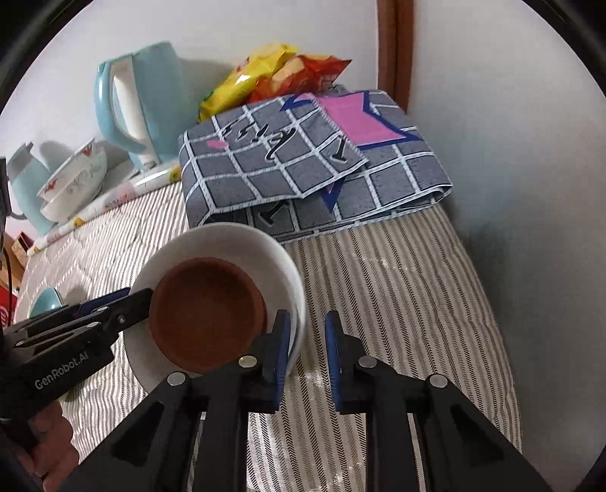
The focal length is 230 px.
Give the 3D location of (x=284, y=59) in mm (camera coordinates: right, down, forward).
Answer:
(-32, -276, 236)

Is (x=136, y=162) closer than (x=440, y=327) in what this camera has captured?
No

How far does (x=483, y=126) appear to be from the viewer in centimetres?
20.9

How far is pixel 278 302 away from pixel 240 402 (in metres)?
0.074

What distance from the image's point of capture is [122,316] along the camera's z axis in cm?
10.3

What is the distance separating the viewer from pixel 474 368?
0.436 feet

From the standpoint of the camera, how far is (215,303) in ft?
0.418

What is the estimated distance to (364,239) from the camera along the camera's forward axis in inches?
7.96

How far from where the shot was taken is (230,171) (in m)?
0.195

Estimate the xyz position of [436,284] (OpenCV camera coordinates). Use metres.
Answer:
(0.110, 0.022, 0.176)

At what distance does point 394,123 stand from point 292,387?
0.268 metres

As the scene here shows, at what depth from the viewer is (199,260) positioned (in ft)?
0.426

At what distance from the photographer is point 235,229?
0.140 m

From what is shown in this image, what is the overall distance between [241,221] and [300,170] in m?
0.074

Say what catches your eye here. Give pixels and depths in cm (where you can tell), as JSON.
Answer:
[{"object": "small brown clay bowl", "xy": [206, 314], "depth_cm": 12.4}, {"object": "white bowl", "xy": [234, 242], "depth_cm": 14.3}, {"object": "light blue kettle", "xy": [132, 102]}, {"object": "white wall", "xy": [511, 151]}, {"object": "folded grey checked cloth", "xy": [314, 159], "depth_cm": 21.4}]

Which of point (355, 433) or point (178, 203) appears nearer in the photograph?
point (355, 433)

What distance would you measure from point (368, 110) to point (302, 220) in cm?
14.9

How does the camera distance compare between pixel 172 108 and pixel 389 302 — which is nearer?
pixel 389 302
